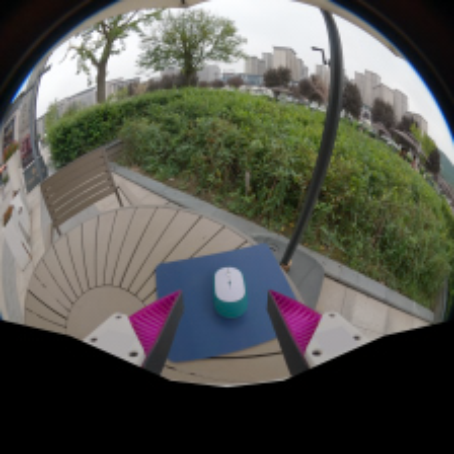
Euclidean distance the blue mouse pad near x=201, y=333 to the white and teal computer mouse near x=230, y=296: 0.082 meters
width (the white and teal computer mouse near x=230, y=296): 0.046 meters
